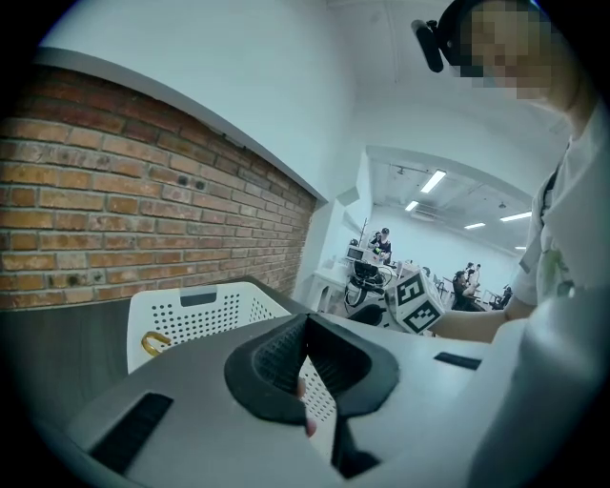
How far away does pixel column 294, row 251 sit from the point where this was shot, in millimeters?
It's about 1317 millimeters away.
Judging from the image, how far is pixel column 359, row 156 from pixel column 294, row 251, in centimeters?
I get 115.0 centimeters.
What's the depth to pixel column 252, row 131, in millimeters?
It's 460 millimeters away.
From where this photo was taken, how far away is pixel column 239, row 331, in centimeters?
I'd estimate 7.6 centimeters.
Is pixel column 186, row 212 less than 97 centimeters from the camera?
yes
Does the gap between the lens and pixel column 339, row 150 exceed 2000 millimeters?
no
